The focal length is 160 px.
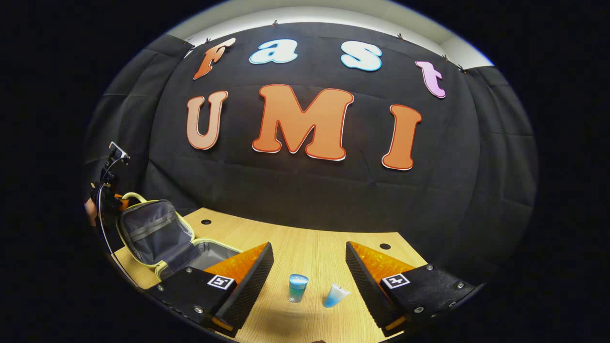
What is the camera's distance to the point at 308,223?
658mm

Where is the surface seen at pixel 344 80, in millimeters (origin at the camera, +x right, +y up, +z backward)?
(156, 419, -508)

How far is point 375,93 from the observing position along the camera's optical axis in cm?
50.5

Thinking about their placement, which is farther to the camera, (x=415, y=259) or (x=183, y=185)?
(x=183, y=185)

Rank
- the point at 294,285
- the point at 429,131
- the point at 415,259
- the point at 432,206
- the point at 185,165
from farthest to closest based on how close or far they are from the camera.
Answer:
the point at 185,165, the point at 432,206, the point at 429,131, the point at 415,259, the point at 294,285

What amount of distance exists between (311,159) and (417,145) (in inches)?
18.15

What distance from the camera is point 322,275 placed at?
0.380m

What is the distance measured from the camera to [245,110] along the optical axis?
0.566 meters

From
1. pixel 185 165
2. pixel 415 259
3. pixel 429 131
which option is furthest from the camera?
pixel 185 165

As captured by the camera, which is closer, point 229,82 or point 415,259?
point 415,259

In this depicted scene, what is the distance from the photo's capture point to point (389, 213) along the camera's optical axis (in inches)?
23.41

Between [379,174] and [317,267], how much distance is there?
452mm

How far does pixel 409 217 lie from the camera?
1.922 ft

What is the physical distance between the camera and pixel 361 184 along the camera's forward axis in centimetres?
57.8

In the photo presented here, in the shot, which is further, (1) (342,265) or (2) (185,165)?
(2) (185,165)

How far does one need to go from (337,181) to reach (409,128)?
0.400 metres

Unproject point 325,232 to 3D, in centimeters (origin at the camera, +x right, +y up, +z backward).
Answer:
(9.4, -31.6, -65.5)

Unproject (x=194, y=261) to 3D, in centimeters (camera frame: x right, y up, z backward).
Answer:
(-35.2, -31.7, -30.7)

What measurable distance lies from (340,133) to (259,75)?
46.1 centimetres

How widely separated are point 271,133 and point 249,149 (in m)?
0.120

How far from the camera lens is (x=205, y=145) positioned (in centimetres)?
60.7

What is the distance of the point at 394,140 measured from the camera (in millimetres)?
530

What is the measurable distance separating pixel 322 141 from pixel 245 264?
1.688 feet
